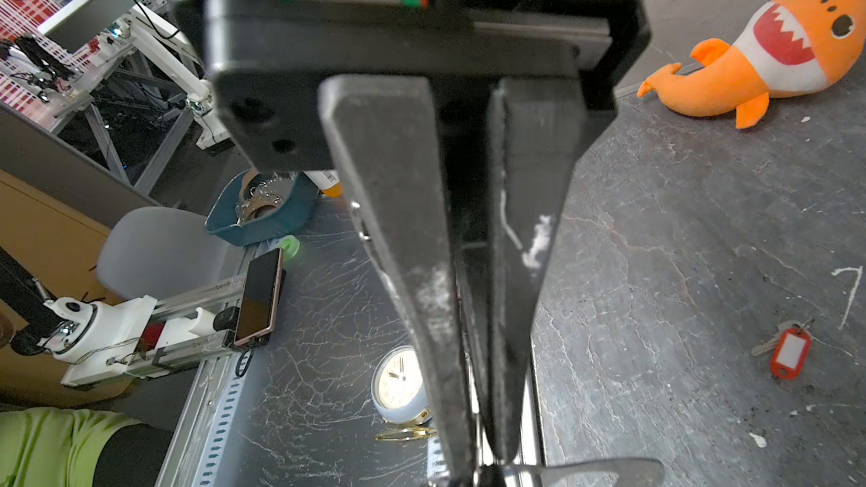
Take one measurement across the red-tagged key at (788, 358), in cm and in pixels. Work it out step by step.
Physical size ≈ 5.2 cm
Opposite edges: (781, 378), (800, 327)
Apparent size = √((800 - 781)² + (378 - 327)²) = 54 px
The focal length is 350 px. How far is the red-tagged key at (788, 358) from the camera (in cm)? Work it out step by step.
Distance = focal length × physical size / apparent size = 350 × 5.2 / 54 = 33.7 cm
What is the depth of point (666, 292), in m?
0.399
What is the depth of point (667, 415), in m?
0.344
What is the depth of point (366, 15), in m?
0.063
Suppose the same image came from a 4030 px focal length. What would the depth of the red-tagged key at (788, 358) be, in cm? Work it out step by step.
Distance = focal length × physical size / apparent size = 4030 × 5.2 / 54 = 388.1 cm
